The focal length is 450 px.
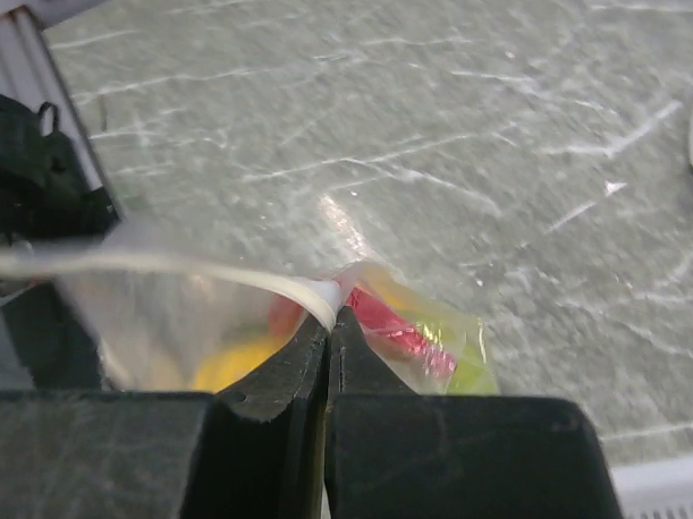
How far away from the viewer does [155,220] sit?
0.433 meters

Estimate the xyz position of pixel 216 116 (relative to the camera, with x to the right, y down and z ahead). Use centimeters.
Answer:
(-13.7, -15.1, 46.8)

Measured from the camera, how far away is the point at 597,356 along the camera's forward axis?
36.8 centimetres

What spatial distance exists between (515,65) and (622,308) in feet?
0.883

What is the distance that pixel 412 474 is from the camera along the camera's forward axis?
0.098 feet

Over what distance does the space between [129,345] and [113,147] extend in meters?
0.212

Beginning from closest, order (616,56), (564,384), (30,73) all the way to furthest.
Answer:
1. (564,384)
2. (616,56)
3. (30,73)

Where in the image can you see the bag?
(414, 329)

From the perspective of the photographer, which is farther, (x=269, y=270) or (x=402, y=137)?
(x=402, y=137)

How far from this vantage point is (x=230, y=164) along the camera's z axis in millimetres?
448

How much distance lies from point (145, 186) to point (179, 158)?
4.4cm

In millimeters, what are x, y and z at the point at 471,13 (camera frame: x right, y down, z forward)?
(139, -275, 493)

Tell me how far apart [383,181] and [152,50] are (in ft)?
1.022

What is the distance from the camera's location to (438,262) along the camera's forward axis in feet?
1.321

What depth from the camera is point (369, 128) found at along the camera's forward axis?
452 millimetres

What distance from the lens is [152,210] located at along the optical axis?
437 millimetres

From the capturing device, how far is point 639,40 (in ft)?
1.536

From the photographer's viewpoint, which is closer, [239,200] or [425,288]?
[425,288]
